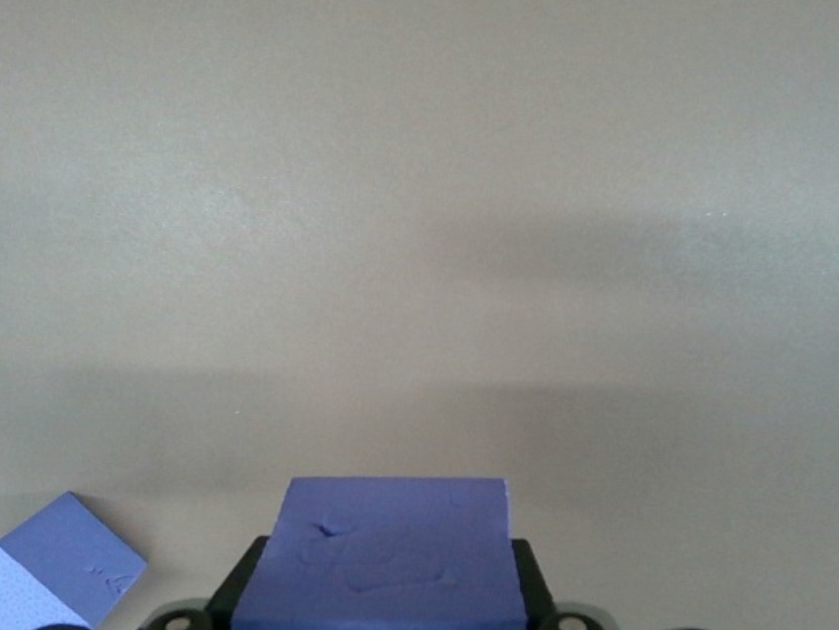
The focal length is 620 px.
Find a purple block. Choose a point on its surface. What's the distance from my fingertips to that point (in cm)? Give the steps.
Where the fingertips would meet: pixel (390, 589), depth ≈ 16.4 cm
Purple block: pixel (380, 619), depth ≈ 11.6 cm
Forward = object depth - fingertip depth = 11.6 - 16.4 = -4.8 cm
Right of the fingertips ≈ 0.1 cm
Down from the fingertips ≈ -1.3 cm
Distance = √(forward² + right² + down²) = √((-4.8)² + 0.1² + (-1.3)²) = 5.0 cm
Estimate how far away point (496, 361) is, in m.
0.32
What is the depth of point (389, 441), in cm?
33.1
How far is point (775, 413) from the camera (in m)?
0.33
